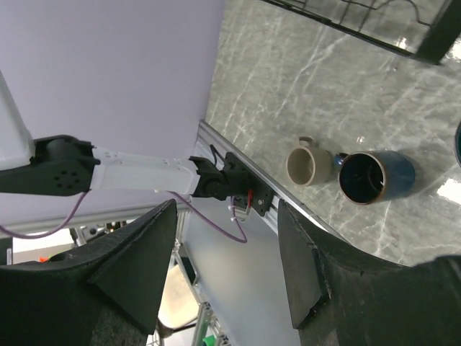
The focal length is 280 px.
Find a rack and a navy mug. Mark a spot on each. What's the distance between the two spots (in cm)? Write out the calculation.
Rack: pixel (367, 21), depth ≈ 39.2 cm
Navy mug: pixel (373, 176), depth ≈ 37.0 cm
Gap in the image plane ≈ 21.6 cm
Depth gap = 39.2 - 37.0 = 2.2 cm
Total distance = √(gap in the image plane² + depth gap²) = √(21.6² + 2.2²) = 21.7 cm
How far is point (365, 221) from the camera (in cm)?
41.9
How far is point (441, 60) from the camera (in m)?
0.325
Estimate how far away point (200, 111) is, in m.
0.852
